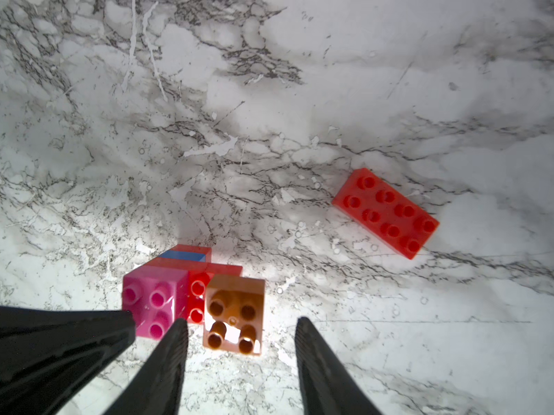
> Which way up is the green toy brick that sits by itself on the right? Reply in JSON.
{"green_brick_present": false, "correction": "The brick by itself on the right is red, not green.", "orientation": "studs facing up"}
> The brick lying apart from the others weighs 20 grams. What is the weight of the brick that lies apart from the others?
It weighs 20 grams.
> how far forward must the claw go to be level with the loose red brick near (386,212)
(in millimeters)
Approx. 84 millimetres
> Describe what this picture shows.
Dark gripper fingers reach in from the lower left over a cluster of colourful toy bricks on a marble-patterned surface, with another brick lying apart from them.
